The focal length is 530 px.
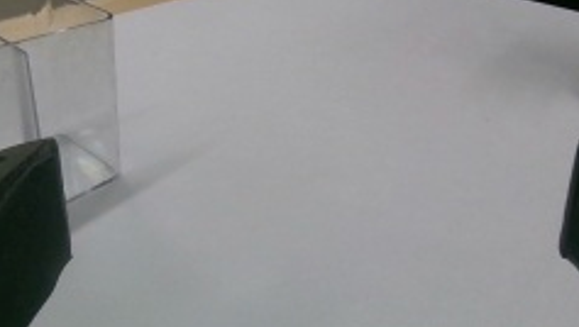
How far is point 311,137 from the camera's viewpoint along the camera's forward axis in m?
0.32

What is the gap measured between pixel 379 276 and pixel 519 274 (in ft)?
0.22

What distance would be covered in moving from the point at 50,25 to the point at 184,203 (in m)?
0.11

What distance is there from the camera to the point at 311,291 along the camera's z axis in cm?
22.6

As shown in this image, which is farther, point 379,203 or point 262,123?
point 262,123

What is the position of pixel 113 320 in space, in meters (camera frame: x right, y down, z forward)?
(-0.067, 0.059, 0.202)

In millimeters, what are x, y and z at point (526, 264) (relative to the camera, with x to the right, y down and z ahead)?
(110, 47, 255)

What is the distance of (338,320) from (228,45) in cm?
27.2

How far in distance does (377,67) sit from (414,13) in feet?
0.49

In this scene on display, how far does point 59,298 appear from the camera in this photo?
0.21 m

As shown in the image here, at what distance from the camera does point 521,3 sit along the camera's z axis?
600mm

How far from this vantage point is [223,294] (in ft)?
0.72

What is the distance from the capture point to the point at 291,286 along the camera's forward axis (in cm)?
22.7

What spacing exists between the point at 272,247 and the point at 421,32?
324 mm

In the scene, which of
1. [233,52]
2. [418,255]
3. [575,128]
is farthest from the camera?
[233,52]

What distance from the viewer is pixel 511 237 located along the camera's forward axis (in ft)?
0.89

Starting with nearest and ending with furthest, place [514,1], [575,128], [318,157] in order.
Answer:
1. [318,157]
2. [575,128]
3. [514,1]

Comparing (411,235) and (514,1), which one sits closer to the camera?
(411,235)

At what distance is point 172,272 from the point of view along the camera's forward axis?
8.87 inches

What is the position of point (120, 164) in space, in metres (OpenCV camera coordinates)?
(-0.086, 0.000, 0.267)

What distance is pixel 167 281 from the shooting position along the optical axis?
220 millimetres

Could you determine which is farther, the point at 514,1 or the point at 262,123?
the point at 514,1

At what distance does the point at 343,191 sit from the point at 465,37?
28.1 cm
